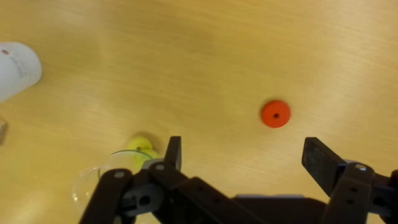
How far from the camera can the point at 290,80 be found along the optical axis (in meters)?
0.289

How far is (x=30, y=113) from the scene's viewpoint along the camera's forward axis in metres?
0.356

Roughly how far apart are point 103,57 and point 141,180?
244 millimetres

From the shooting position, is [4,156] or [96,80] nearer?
[96,80]

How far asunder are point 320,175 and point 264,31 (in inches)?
7.38

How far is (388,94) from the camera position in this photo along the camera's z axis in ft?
0.919

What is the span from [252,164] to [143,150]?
167 mm

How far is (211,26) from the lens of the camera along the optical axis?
274mm

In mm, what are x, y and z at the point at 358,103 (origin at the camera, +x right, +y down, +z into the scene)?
(201, -12, 290)

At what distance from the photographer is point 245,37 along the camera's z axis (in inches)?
10.80

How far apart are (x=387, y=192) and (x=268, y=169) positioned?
0.792 feet

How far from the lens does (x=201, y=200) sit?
0.085m

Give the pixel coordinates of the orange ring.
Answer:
(275, 113)

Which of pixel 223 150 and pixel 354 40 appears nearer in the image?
pixel 354 40

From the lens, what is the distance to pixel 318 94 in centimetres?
29.1

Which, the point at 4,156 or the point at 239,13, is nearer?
the point at 239,13

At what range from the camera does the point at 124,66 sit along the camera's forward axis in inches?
12.09

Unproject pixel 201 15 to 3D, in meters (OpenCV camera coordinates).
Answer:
(0.002, -0.116, 0.270)
